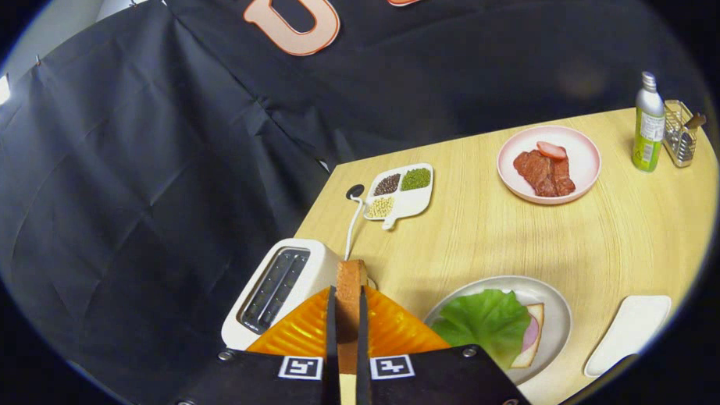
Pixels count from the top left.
What distance is the small white divided dish at pixel (400, 191) from the camera at? Close to 562 millimeters.
please estimate depth for the white toaster at pixel (279, 287) The depth is 289 millimeters.
Of the leafy greens at pixel (486, 320) and point (240, 188), is the latter farther from the camera? Reply YES or NO. YES.
How far off is point (408, 215) from the white toaster at pixel (279, 287)? I get 315 millimeters.
What is the distance between the camera and point (328, 25)? Approximately 542 millimeters.
Please estimate how far point (425, 262) lies from the leafy greens at pixel (486, 320). 169 millimeters
At what distance from the camera does point (408, 215) appear? I'd estimate 518 millimeters.
What's the camera depth reading for point (449, 39)? About 458 millimeters.
